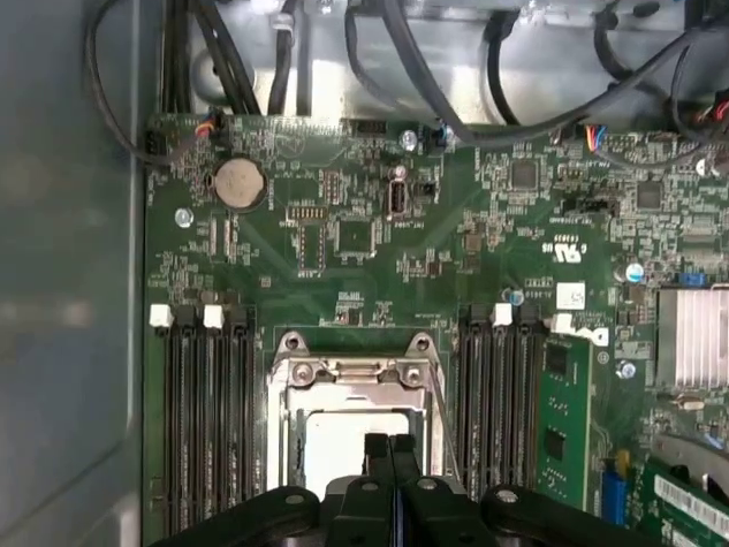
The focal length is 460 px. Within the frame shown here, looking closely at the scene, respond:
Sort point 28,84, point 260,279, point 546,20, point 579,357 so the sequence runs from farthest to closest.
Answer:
1. point 546,20
2. point 260,279
3. point 579,357
4. point 28,84

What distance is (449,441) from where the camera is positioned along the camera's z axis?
0.197m

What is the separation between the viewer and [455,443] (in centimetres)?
19.7

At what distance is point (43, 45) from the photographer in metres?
0.128

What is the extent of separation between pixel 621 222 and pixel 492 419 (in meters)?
0.105

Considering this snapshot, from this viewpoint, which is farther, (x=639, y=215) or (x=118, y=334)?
(x=639, y=215)

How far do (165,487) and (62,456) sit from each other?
0.061 m

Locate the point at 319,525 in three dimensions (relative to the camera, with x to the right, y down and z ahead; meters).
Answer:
(-0.010, 0.058, 0.104)

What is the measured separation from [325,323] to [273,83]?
0.365 ft

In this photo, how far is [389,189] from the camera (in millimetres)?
183

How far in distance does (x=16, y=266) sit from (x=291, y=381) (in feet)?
0.343

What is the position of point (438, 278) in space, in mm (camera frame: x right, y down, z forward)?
(32, 2, 199)

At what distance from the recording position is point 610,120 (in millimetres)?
214

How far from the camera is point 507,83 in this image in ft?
0.702

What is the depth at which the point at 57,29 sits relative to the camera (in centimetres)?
13.4

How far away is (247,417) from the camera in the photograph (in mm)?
192

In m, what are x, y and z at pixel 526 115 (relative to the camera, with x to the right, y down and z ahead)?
(0.076, -0.074, 0.215)

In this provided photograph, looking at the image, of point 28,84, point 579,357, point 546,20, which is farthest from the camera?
point 546,20

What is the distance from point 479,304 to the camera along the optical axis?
19.5 centimetres

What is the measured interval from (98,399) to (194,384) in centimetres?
3.8

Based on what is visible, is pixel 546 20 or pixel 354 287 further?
pixel 546 20

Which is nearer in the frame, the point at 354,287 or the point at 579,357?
the point at 579,357

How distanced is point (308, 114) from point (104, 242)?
10.2cm
